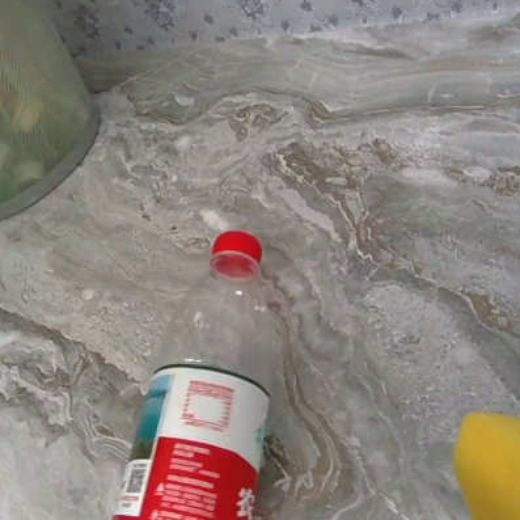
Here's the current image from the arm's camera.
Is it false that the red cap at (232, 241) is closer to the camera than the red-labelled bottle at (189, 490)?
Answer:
yes
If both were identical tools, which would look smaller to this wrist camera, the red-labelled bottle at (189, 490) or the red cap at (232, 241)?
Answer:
the red cap
